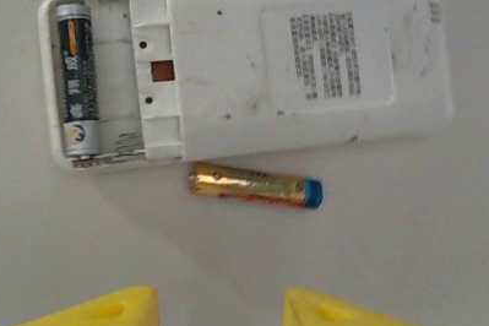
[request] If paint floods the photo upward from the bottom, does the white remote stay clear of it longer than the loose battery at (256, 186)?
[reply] Yes
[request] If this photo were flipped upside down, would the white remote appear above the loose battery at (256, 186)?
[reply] No
